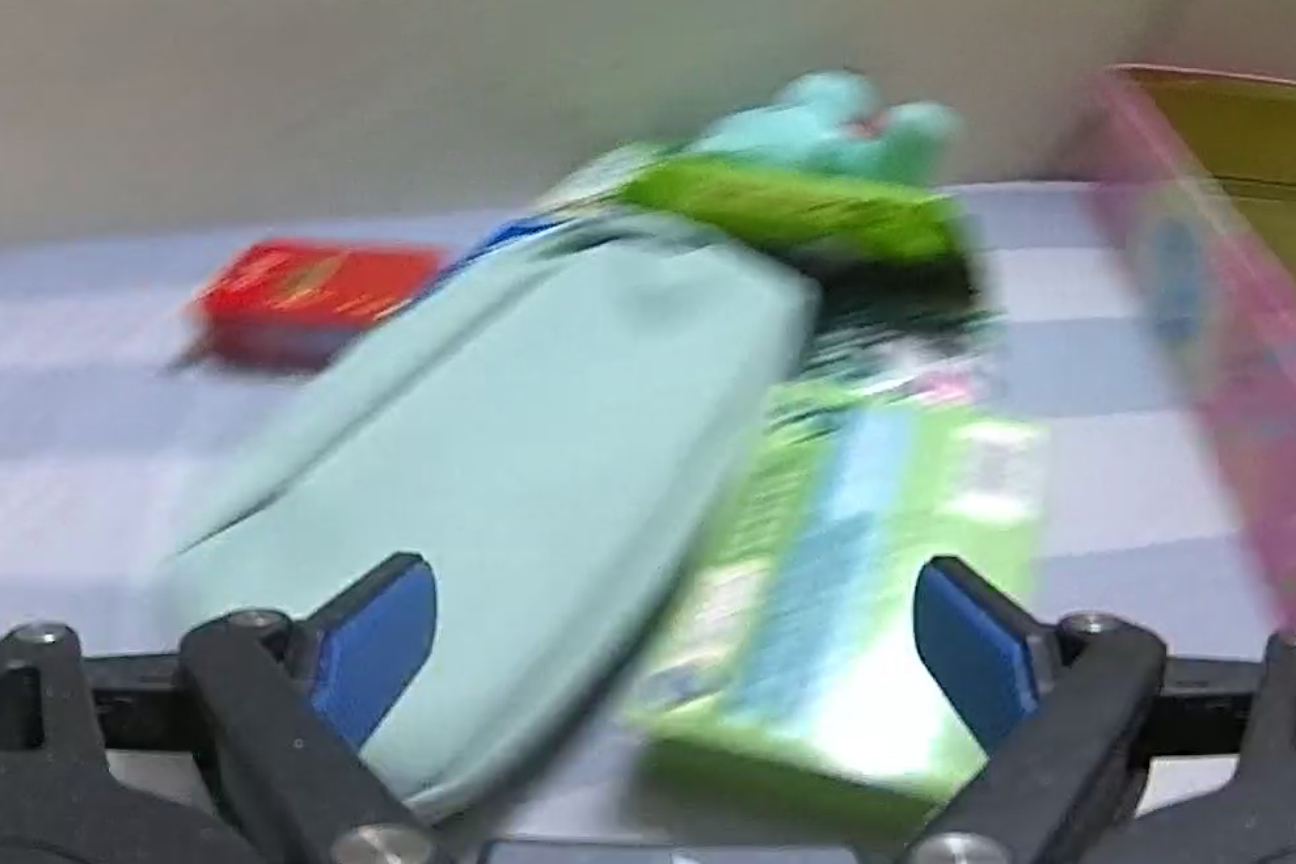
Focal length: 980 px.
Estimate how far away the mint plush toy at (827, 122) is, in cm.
39.3
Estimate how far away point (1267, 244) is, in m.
0.399
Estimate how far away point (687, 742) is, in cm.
18.7
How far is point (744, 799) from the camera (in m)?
0.195
